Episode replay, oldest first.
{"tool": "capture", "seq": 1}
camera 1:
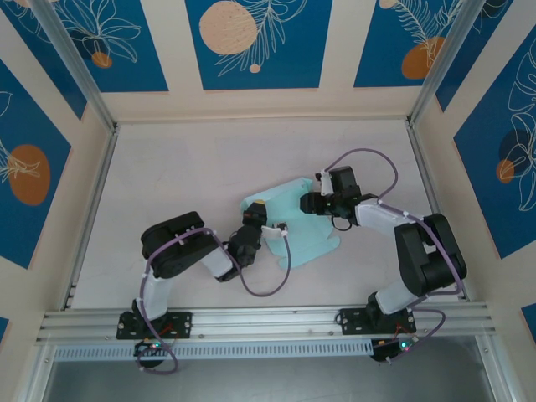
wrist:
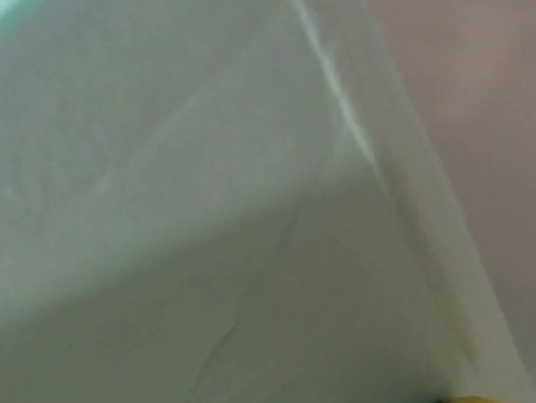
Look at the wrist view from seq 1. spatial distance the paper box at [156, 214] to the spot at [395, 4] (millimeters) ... 98
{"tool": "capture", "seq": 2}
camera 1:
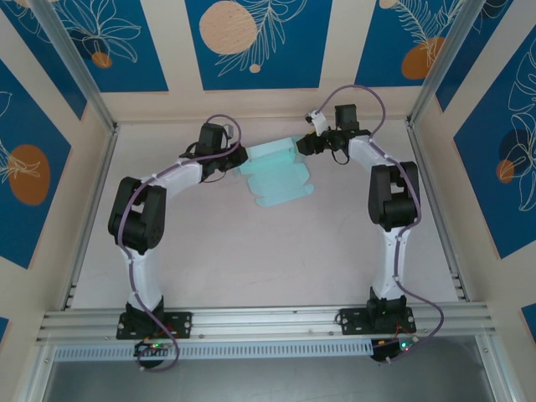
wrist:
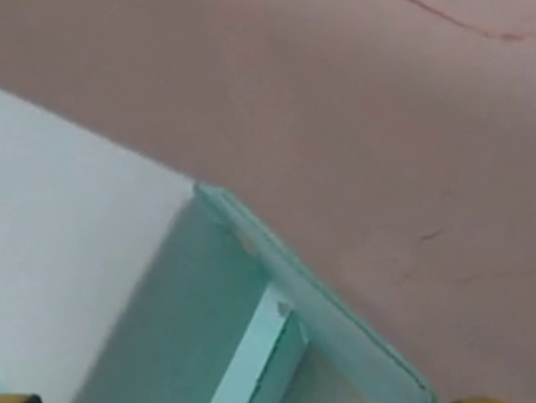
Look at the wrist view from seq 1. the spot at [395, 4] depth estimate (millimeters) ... 144
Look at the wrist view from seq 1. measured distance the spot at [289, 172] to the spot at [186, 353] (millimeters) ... 18
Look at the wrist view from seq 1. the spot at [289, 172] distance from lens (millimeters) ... 65
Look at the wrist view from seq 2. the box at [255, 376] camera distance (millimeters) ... 189
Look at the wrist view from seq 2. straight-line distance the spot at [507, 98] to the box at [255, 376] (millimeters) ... 106
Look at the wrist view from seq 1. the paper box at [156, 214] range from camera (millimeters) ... 59
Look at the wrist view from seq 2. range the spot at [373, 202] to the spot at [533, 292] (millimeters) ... 47
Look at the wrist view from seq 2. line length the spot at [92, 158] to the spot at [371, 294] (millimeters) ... 108
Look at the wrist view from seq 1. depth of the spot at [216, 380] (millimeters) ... 72
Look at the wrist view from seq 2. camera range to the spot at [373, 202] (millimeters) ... 219
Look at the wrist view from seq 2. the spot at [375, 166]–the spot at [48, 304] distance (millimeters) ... 127
